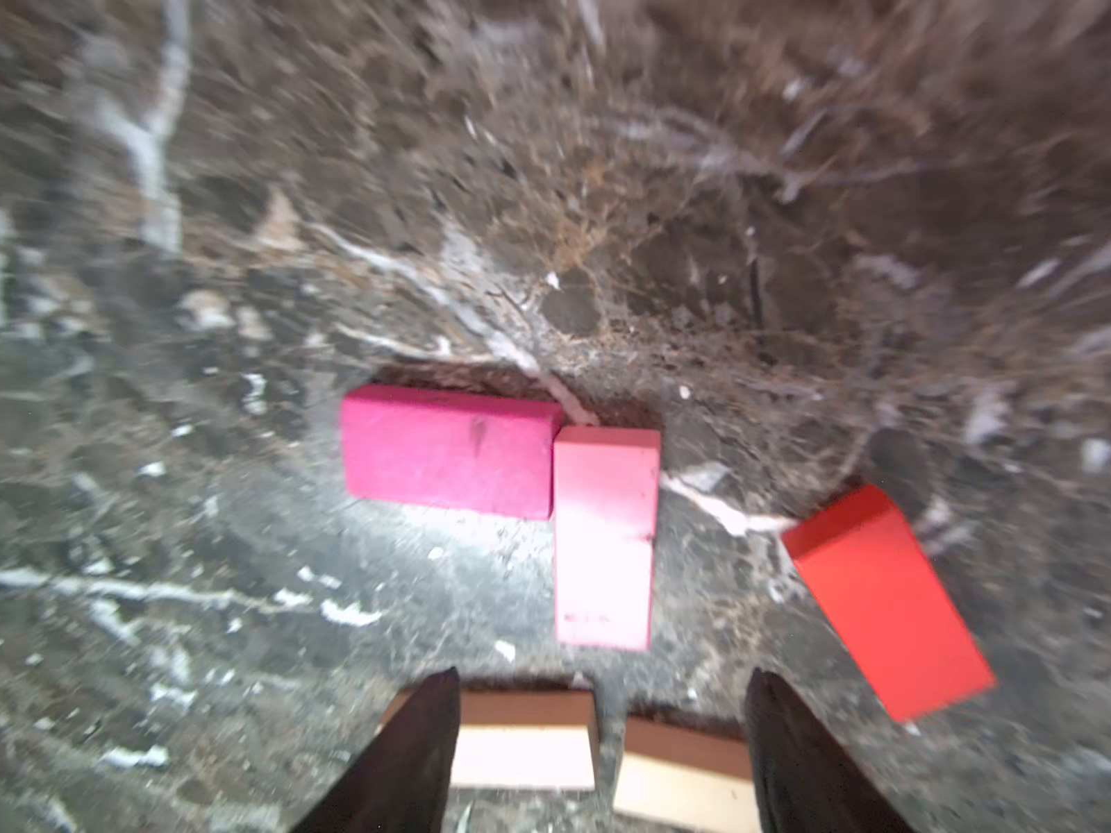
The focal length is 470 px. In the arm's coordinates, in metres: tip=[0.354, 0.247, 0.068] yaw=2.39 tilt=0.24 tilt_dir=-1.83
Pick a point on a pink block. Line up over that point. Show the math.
Pink block: at (606, 536)
Going straight down, the gripper lands at: (617, 578)
Gap right in the image ≈ -0.003 m
Gap up in the image ≈ 0.012 m
Image right, in the arm's axes = (cos(yaw), sin(yaw)) = (cos(2.39), sin(2.39)) = (-0.731, 0.683)
Image up, in the arm's axes = (-sin(yaw), cos(yaw)) = (-0.683, -0.731)
Move = gap right * image right + gap up * image up = -0.003 * (-0.731, 0.683) + 0.012 * (-0.683, -0.731) = (-0.006, -0.011) m
Target = tip + move = (0.354, 0.247) + (-0.006, -0.011) = (0.348, 0.236) m
Length of the move = sqrt((-0.006)^2 + (-0.011)^2) = 0.013 m
Lined up before the move (within 0.02 m)? 0.013 < 0.02, so yes
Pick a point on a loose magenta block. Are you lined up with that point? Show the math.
Loose magenta block: at (446, 450)
Going straight down, the gripper lands at: (617, 578)
Gap right in the image ≈ -0.048 m
Gap up in the image ≈ 0.035 m
Image right, in the arm's axes = (cos(yaw), sin(yaw)) = (cos(2.39), sin(2.39)) = (-0.731, 0.683)
Image up, in the arm's axes = (-sin(yaw), cos(yaw)) = (-0.683, -0.731)
Move = gap right * image right + gap up * image up = -0.048 * (-0.731, 0.683) + 0.035 * (-0.683, -0.731) = (0.011, -0.058) m
Target = tip + move = (0.354, 0.247) + (0.011, -0.058) = (0.365, 0.189) m
Length of the move = sqrt(0.011^2 + (-0.058)^2) = 0.059 m
Lined up (within 0.02 m)? 0.059 >= 0.02, so no
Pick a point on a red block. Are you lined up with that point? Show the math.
Red block: at (887, 600)
Going straight down, the gripper lands at: (617, 578)
Gap right in the image ≈ 0.074 m
Gap up in the image ≈ -0.002 m
Image right, in the arm's axes = (cos(yaw), sin(yaw)) = (cos(2.39), sin(2.39)) = (-0.731, 0.683)
Image up, in the arm's axes = (-sin(yaw), cos(yaw)) = (-0.683, -0.731)
Move = gap right * image right + gap up * image up = 0.074 * (-0.731, 0.683) + (-0.002) * (-0.683, -0.731) = (-0.053, 0.052) m
Target = tip + move = (0.354, 0.247) + (-0.053, 0.052) = (0.301, 0.299) m
Length of the move = sqrt((-0.053)^2 + 0.052^2) = 0.074 m
Lined up (within 0.02 m)? 0.074 >= 0.02, so no
